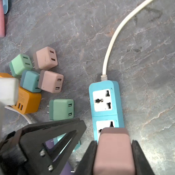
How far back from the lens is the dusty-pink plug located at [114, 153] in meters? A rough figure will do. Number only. 0.07
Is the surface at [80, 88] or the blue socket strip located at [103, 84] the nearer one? blue socket strip located at [103, 84]
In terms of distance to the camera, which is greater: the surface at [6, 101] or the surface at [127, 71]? surface at [127, 71]
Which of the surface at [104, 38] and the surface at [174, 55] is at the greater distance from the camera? surface at [104, 38]
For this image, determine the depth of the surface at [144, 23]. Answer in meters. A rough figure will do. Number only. 0.19
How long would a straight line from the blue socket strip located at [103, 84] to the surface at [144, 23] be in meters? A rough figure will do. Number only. 0.13
